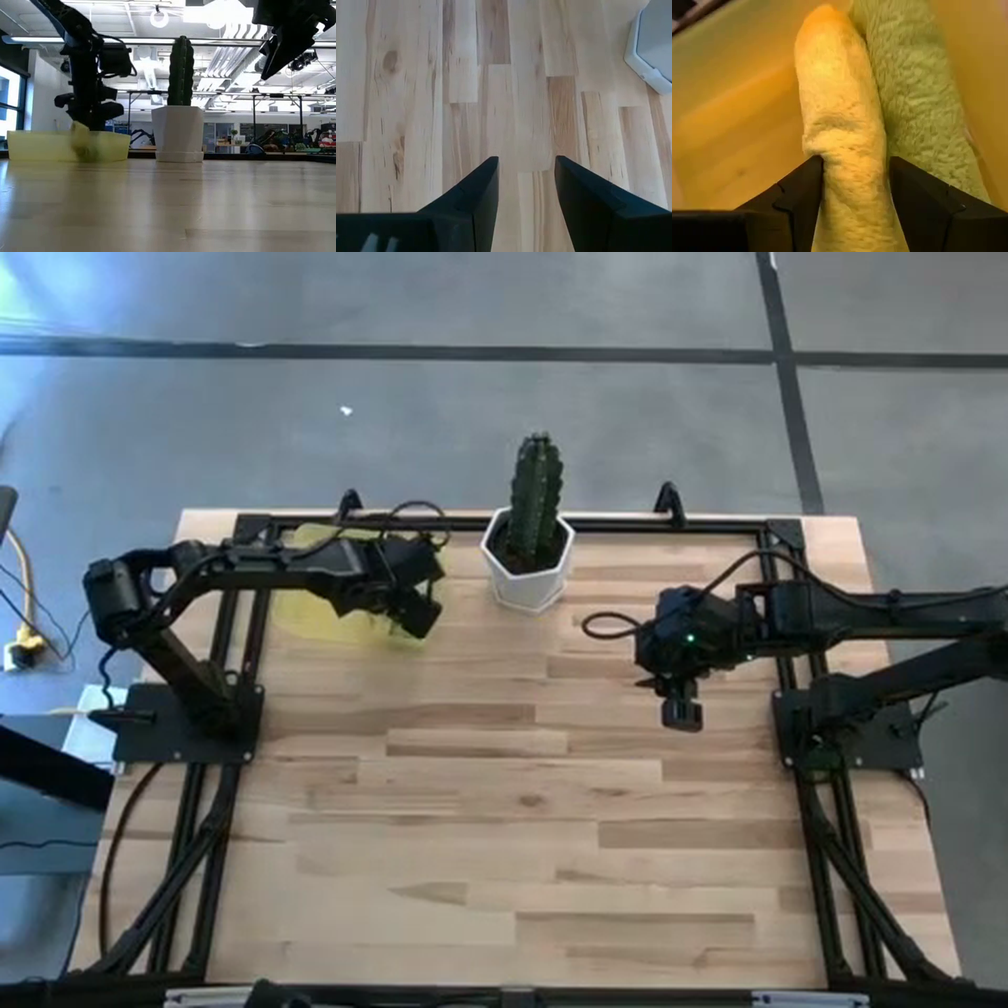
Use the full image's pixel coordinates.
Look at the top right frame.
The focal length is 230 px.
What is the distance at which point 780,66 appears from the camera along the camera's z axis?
173 mm

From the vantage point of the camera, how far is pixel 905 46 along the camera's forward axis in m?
0.11

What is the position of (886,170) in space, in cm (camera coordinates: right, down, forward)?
(2.2, 2.1, 10.6)

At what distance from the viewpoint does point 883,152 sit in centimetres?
10.4

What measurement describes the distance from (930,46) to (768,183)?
0.464 ft

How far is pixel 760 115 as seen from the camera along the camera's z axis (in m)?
0.17

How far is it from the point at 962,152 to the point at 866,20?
0.08 metres

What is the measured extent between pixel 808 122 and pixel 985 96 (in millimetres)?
115

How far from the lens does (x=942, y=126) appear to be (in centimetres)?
10.4

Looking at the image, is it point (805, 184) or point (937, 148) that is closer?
point (805, 184)

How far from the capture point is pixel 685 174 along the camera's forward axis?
18.8cm

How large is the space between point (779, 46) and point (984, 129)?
15.6cm

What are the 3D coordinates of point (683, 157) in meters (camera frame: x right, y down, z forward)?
(-0.133, 0.026, 0.190)

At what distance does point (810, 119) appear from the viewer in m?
0.11

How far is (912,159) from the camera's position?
4.22 inches

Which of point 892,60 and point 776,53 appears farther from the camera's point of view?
point 776,53

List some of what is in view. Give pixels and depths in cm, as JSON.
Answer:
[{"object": "shallow translucent yellow plastic basket", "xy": [718, 120], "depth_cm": 18.4}, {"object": "rolled lime green microfiber towel", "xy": [920, 105], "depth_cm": 10.5}, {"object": "rolled pale yellow microfiber towel", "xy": [841, 133], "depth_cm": 10.2}]

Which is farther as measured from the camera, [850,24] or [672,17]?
[672,17]
